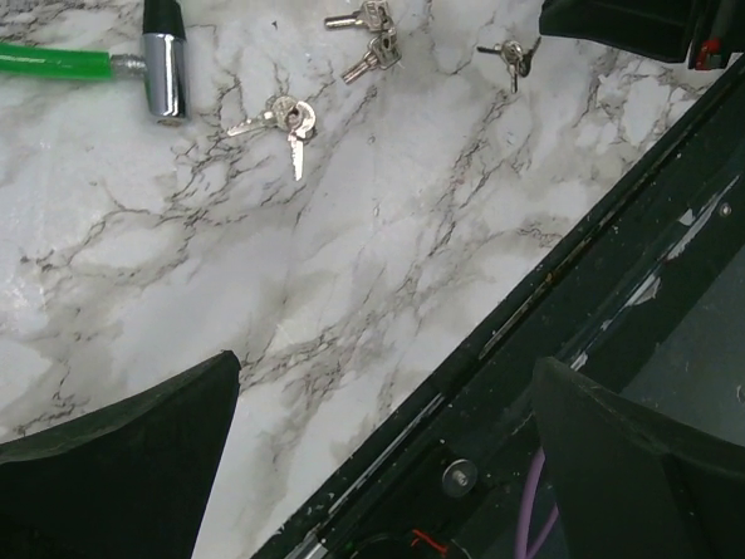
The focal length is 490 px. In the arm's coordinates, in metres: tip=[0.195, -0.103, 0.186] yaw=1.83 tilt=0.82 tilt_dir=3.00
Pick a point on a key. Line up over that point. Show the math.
Key: pixel (383, 55)
Going straight down, the gripper lands at: (288, 303)
Error right in the image ≈ 0.060 m
Error up in the image ≈ 0.153 m
Image right, in the arm's axes = (cos(yaw), sin(yaw)) = (cos(1.83), sin(1.83)) = (-0.256, 0.967)
Image up, in the arm's axes = (-sin(yaw), cos(yaw)) = (-0.967, -0.256)
Move = error right × image right + error up × image up = 0.060 × (-0.256, 0.967) + 0.153 × (-0.967, -0.256) = (-0.163, 0.019) m
Goal = tip + move = (0.195, -0.103) + (-0.163, 0.019) = (0.032, -0.084) m
Distance to move = √((-0.163)² + 0.019²) = 0.164 m
Lined up before moving (within 0.02 m)? 0.164 ≥ 0.02, so no
